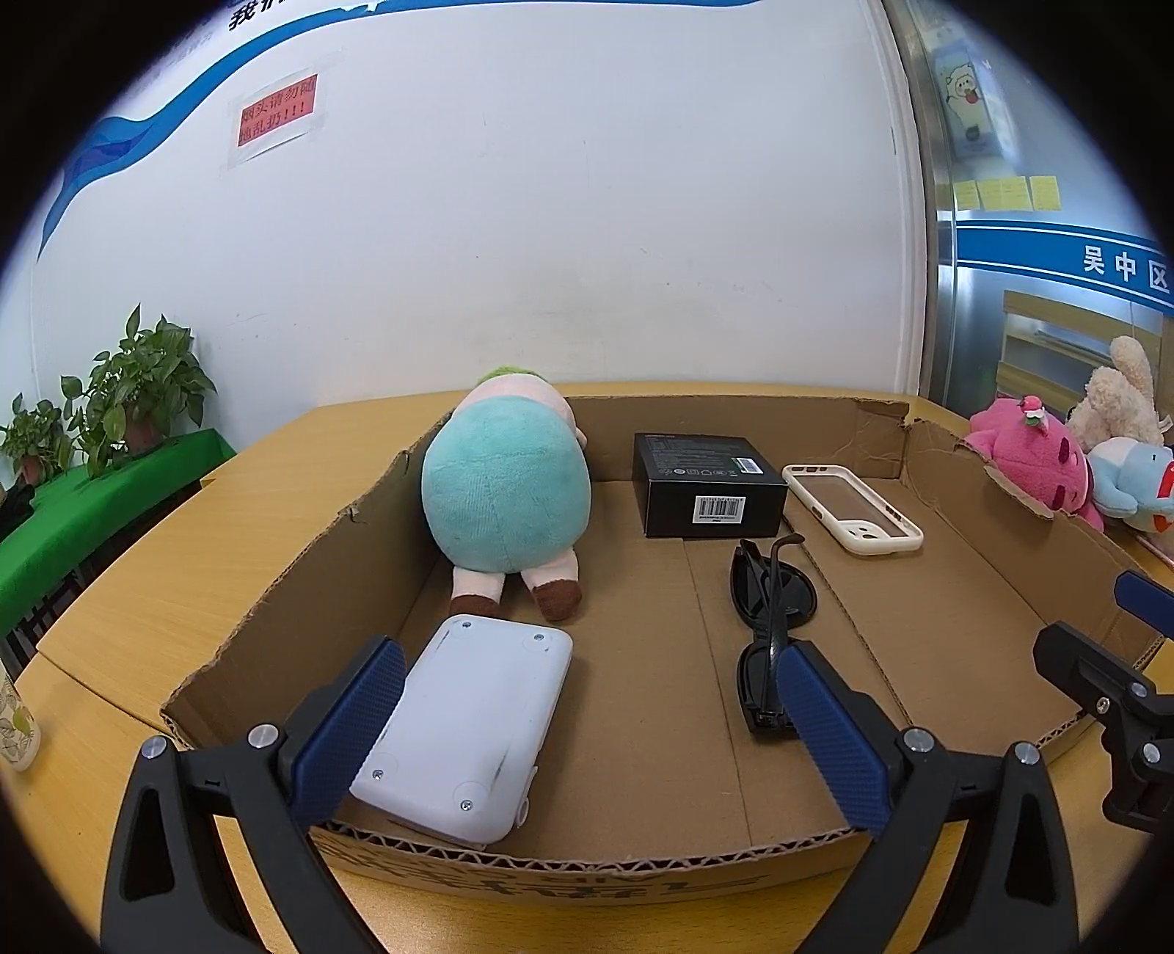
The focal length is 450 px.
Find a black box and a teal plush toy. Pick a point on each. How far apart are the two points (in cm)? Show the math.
Black box: pixel (698, 485), depth ≈ 28.0 cm
Teal plush toy: pixel (507, 485), depth ≈ 20.6 cm
Gap in the image plane ≈ 10.7 cm
Depth gap = 28.0 − 20.6 = 7.4 cm
Straight-line distance = √(gap in the image plane² + depth gap²) = √(10.7² + 7.4²) = 13.0 cm
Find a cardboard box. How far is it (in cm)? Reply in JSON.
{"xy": [654, 796], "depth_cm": 13.8}
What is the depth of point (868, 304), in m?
0.722
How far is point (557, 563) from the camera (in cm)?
23.4
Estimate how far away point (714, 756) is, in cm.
15.1
